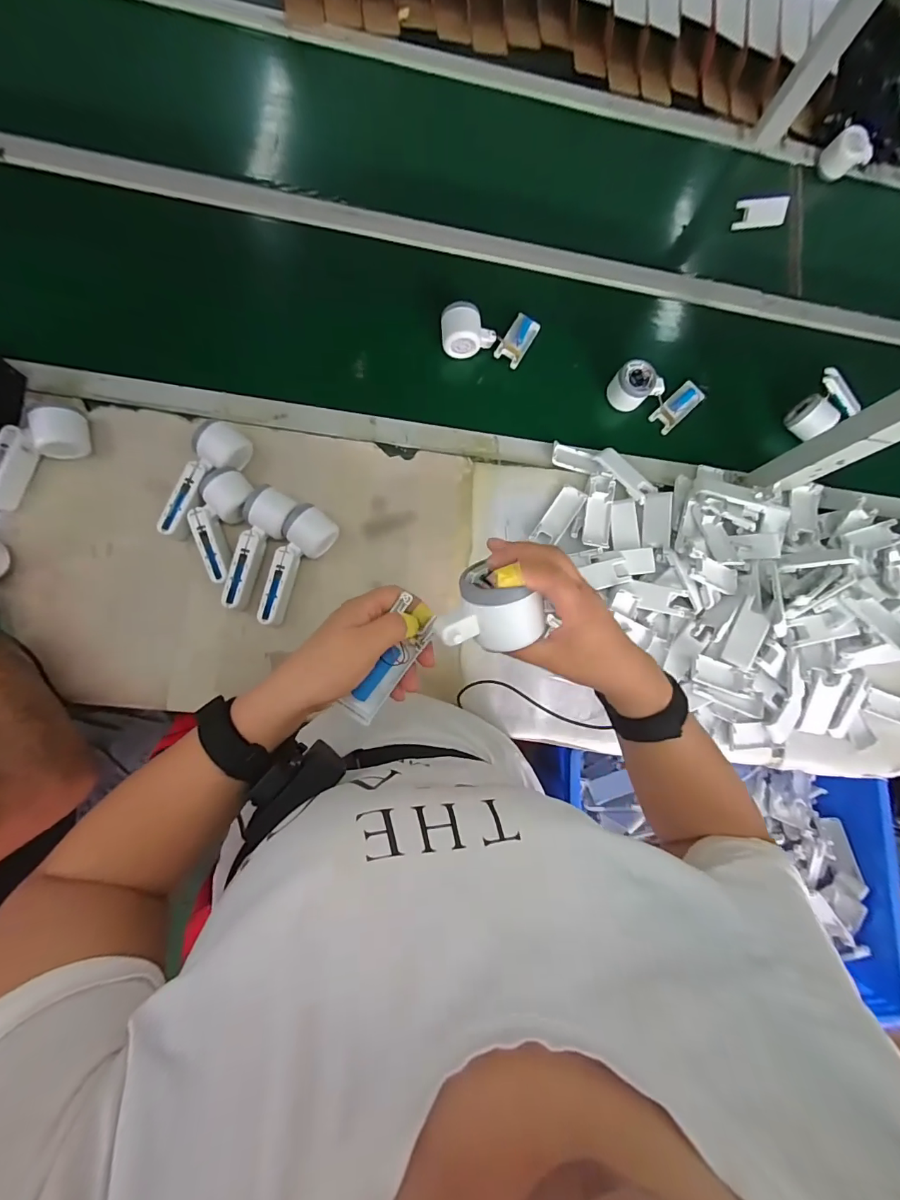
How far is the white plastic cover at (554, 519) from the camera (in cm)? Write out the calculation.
Edge pixels: (577, 489), (540, 544)
True size ≈ 10.1 cm
Size in pixels = √((577 - 540)² + (544 - 489)²) = 66 px
Focal length ≈ 450 px
Distance from the camera = focal length × true size / size in pixels = 450 × 10.1 / 66 = 68.9 cm
